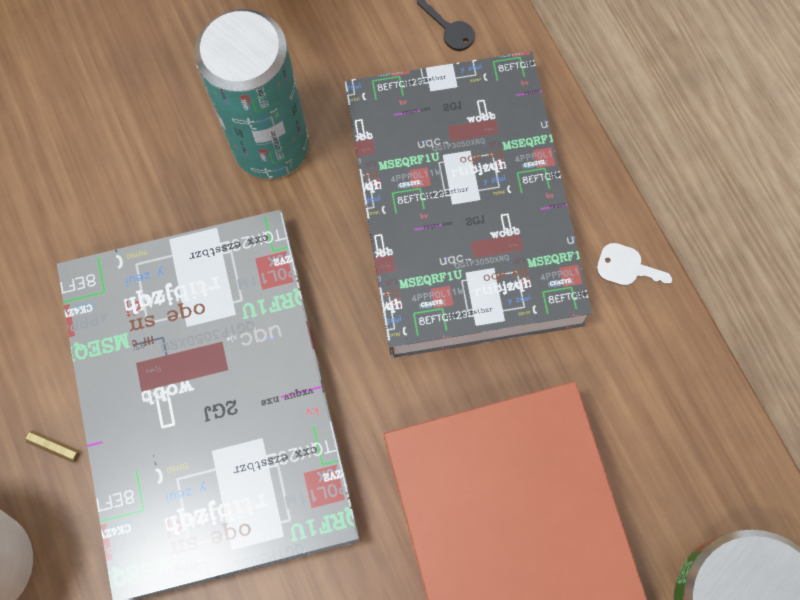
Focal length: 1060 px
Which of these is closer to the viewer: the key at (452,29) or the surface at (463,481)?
the surface at (463,481)
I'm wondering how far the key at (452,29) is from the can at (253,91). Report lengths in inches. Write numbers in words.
eight inches
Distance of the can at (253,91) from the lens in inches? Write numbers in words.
twenty-four inches
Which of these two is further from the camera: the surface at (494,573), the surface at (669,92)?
the surface at (669,92)
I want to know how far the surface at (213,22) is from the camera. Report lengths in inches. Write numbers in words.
twenty-four inches
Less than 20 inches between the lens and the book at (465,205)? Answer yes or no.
no
